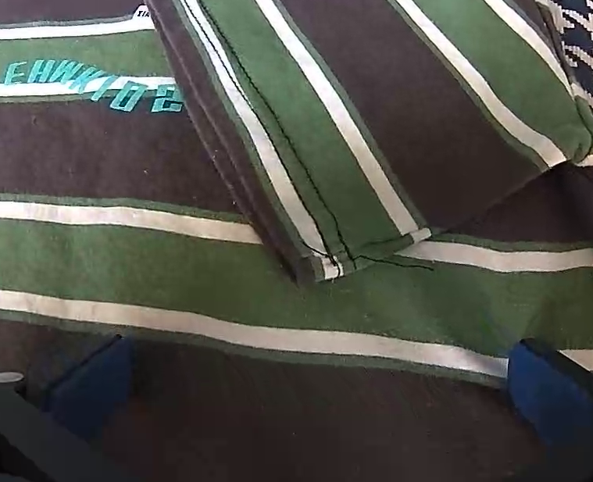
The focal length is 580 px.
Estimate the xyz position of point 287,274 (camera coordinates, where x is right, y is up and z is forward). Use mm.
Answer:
(-3, -9, 164)

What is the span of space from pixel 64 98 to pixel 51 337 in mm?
93

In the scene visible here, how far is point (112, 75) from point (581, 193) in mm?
166

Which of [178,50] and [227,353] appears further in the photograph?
[178,50]

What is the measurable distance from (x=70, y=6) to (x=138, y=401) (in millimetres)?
173

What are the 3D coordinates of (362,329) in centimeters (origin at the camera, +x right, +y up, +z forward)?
(1.7, -2.4, 15.4)

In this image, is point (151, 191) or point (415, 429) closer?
point (415, 429)

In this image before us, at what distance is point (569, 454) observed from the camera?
0.066 metres

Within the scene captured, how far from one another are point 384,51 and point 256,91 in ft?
0.154

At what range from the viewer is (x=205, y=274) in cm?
16.6

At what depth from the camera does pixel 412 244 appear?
0.534ft

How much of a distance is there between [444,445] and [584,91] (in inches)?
5.23

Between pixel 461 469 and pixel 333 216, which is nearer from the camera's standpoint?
pixel 461 469

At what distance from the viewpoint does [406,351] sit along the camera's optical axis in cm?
15.0

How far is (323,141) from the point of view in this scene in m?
0.180

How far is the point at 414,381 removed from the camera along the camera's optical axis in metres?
0.146

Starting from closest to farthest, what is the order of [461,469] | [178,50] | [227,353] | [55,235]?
[461,469] → [227,353] → [55,235] → [178,50]

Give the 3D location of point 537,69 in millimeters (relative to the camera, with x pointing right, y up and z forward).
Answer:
(80, 56, 175)

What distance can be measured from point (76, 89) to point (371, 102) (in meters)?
0.110

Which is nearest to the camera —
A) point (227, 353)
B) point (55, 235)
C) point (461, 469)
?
point (461, 469)

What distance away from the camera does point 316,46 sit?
0.646 feet

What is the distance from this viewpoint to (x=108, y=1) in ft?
0.734

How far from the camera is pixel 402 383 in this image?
5.78 inches
